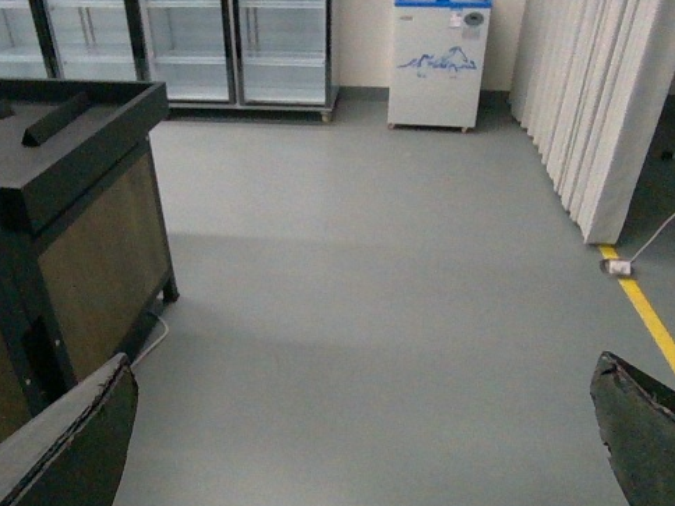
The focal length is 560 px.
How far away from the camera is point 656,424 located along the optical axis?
0.085 m

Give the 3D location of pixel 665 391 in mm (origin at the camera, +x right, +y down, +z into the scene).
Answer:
(51, 22, 90)

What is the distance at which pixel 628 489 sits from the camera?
93 mm

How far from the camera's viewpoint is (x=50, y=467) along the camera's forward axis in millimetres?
72

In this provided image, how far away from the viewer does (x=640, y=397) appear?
8.9 centimetres

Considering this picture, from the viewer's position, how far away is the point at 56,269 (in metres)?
0.958

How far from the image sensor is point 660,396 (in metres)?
0.088

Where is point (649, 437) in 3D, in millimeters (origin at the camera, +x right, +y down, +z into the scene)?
(47, 28, 87)

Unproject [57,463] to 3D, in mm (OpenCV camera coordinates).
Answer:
(-38, 29, 73)

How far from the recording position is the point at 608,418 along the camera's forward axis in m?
0.098

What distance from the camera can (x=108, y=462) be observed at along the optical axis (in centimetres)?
8.7

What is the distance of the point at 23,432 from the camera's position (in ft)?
0.244
